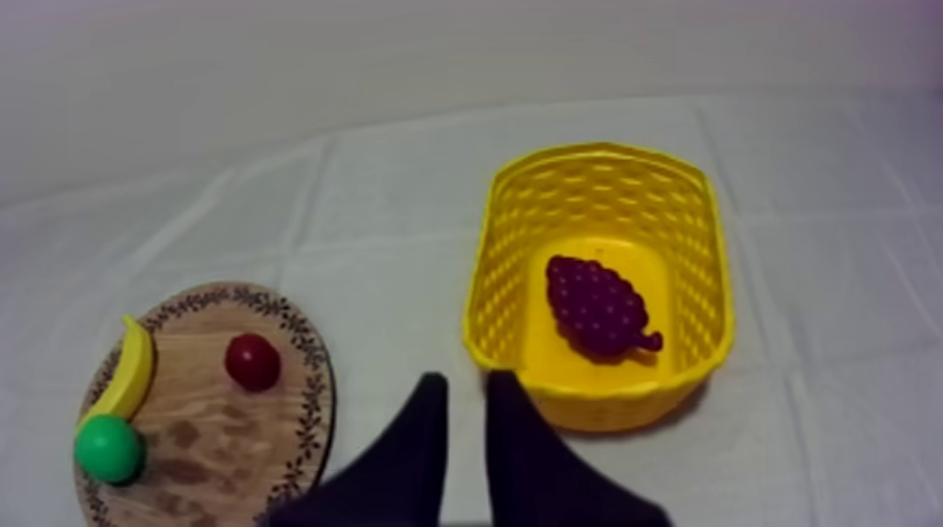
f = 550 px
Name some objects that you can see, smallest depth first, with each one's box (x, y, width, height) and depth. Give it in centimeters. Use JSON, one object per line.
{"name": "green ball", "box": [74, 415, 69, 69], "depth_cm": 37.6}
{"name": "purple grape bunch", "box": [546, 255, 118, 104], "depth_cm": 41.4}
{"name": "round wooden board", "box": [74, 282, 260, 245], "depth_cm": 41.6}
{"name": "red ball", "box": [225, 334, 56, 58], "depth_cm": 43.0}
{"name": "yellow toy banana", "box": [76, 315, 78, 118], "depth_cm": 43.7}
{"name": "yellow basket", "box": [463, 143, 271, 289], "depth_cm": 47.6}

